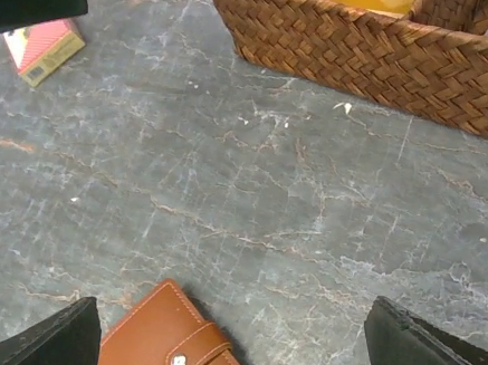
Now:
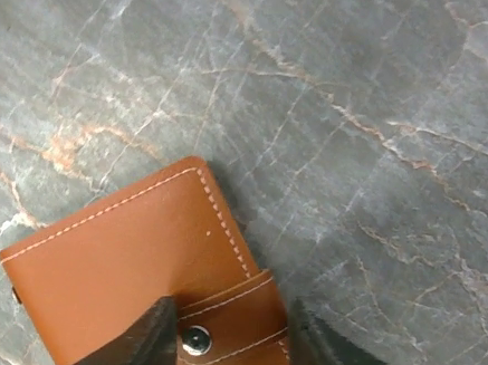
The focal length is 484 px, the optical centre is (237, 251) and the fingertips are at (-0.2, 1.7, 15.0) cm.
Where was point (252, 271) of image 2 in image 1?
[203, 323]
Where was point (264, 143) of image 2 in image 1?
[212, 264]
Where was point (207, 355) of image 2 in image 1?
out of view
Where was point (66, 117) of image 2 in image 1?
[127, 283]
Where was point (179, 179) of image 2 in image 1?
[162, 289]
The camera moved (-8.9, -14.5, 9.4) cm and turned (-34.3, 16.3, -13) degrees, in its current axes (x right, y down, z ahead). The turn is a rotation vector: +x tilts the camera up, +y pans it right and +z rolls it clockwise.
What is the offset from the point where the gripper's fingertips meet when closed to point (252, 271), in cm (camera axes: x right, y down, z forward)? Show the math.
In image 1: (203, 323)
Lens distortion: small
Corrected for the turn = (203, 323) rotated by (34.3, -16.3, 13) degrees = (62, -19)
Shift in y = -19 - 271 = -290 px
Pixels from centre = -19 - 251 = -270 px
Depth = (focal length * move down - pixels from centre * move ahead) / shift = (484 * (-14.5) - (-270) * 9.4) / (-290) = (-7018 - (-2538)) / (-290) = -4480 / (-290) = 15.4 cm
Right of the camera = (x - centre x) * depth / focal length = (252 - 237) * 15.4 / 484 = 0.5 cm
Down from the camera = (y - centre y) * depth / focal length = (271 - 251) * 15.4 / 484 = 0.6 cm
Offset = (right, down, depth) - fingertips = (0.5, 0.6, 15.4) - (-0.2, 1.7, 15.0) = (0.7, -1.1, 0.4) cm
Is that point where the fingertips would close? maybe
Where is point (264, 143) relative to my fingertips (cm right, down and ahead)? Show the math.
In image 1: (212, 264)
Lens distortion: small
Corrected for the turn = (212, 264) rotated by (34.3, -16.3, 13) degrees = (81, -98)
Shift in y = -98 - 143 = -241 px
Pixels from centre = -98 - 251 = -349 px
Depth = (focal length * move down - pixels from centre * move ahead) / shift = (484 * (-14.5) - (-349) * 9.4) / (-241) = (-7018 - (-3280.6)) / (-241) = -3737.4 / (-241) = 15.5 cm
Right of the camera = (x - centre x) * depth / focal length = (264 - 237) * 15.5 / 484 = 0.9 cm
Down from the camera = (y - centre y) * depth / focal length = (143 - 251) * 15.5 / 484 = -3.5 cm
Offset = (right, down, depth) - fingertips = (0.9, -3.5, 15.5) - (-0.2, 1.7, 15.0) = (1.1, -5.2, 0.5) cm
Is that point where the fingertips would close? no
